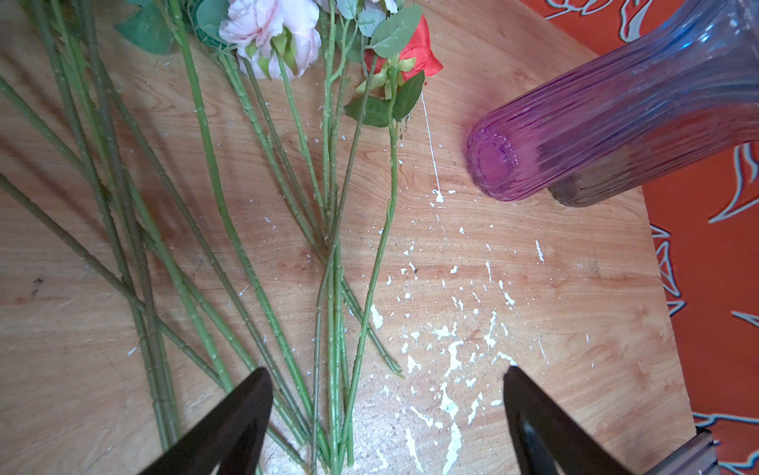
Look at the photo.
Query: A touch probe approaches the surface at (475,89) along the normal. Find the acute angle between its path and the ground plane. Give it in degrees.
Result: 90 degrees.
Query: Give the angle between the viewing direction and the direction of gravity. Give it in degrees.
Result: 28 degrees.
